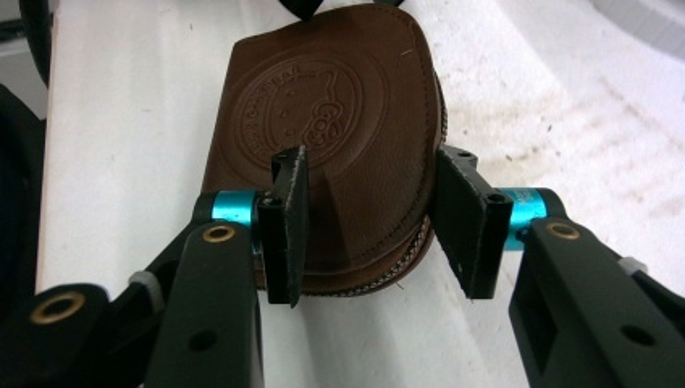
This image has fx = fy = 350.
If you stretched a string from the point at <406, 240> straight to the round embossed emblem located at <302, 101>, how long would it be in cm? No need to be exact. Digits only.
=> 6
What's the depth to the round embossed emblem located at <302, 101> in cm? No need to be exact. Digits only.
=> 12
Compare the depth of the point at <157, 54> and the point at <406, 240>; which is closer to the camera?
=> point at <406, 240>
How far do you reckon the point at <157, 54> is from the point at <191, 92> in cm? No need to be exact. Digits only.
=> 4
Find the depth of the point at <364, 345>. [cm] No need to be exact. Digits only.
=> 12
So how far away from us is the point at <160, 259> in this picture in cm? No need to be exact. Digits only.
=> 8
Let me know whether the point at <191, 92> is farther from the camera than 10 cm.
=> Yep.
